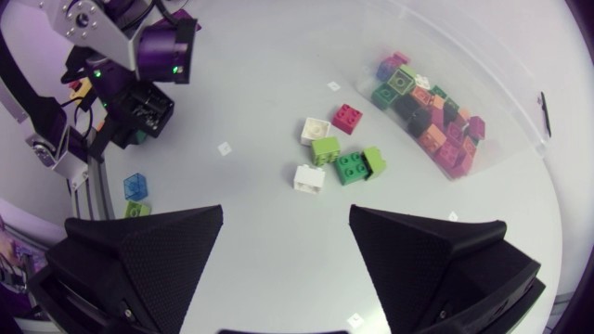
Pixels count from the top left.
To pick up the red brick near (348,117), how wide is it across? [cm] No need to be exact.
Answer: A grasp on the red brick near (348,117) requires a jaw opening of about 3 cm.
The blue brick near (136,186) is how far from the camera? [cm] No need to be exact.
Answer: The blue brick near (136,186) is at a depth of 24 cm.
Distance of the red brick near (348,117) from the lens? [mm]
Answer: In camera coordinates, the red brick near (348,117) has a depth of 278 mm.
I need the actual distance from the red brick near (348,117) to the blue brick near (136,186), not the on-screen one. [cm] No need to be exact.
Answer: The straight-line distance between the red brick near (348,117) and the blue brick near (136,186) is 31 cm.
